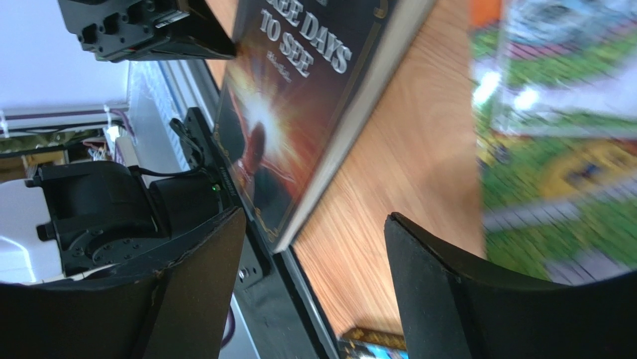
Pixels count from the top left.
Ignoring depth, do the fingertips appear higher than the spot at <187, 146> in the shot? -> No
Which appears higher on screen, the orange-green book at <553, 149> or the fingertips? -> The orange-green book at <553, 149>
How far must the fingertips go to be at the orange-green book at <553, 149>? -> About 95 mm
